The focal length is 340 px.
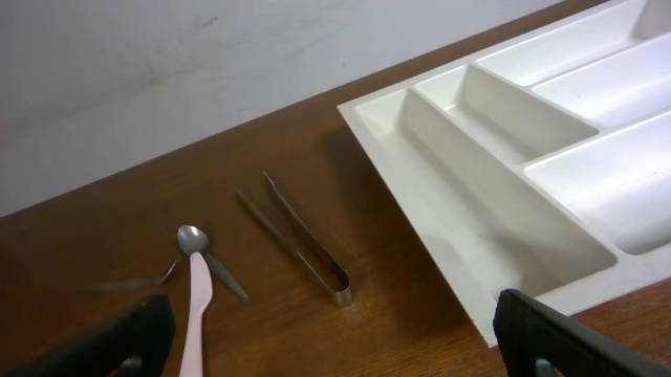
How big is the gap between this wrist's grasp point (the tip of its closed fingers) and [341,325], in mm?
181

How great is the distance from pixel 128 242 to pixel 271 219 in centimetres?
20.0

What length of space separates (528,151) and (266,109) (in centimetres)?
43.0

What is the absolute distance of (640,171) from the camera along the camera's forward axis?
10.98 inches

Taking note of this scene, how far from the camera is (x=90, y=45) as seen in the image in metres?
0.495

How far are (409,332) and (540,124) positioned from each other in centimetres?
23.9

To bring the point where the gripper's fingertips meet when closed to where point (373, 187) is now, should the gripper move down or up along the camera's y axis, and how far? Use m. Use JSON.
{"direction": "up", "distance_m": 0.036}

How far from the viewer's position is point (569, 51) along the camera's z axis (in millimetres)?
443

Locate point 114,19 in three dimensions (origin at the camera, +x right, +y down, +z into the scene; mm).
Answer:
(-318, -245, 484)

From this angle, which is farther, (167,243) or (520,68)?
(520,68)

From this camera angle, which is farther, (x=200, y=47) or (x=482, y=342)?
(x=200, y=47)

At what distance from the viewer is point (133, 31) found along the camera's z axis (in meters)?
0.498

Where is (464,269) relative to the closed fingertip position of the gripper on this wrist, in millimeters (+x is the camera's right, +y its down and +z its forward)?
(82, 17, 119)

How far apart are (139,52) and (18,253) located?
0.343 meters

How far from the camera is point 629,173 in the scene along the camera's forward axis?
0.913 ft

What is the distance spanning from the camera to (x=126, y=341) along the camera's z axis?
2.95 inches

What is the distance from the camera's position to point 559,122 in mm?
308

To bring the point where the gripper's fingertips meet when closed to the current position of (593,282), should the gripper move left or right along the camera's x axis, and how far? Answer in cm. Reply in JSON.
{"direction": "right", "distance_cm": 13.9}

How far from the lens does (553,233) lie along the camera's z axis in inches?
9.34

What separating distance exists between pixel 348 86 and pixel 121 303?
1.520 feet

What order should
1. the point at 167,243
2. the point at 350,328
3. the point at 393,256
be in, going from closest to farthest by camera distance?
the point at 350,328 < the point at 393,256 < the point at 167,243

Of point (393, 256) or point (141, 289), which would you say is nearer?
point (393, 256)

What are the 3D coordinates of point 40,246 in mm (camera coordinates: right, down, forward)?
(-426, 82, 484)

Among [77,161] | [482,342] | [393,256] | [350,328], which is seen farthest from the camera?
[77,161]

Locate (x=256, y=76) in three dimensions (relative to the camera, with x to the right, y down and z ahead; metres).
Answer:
(-0.135, -0.191, 0.574)

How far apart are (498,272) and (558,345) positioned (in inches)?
8.03

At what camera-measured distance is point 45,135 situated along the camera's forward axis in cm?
54.8
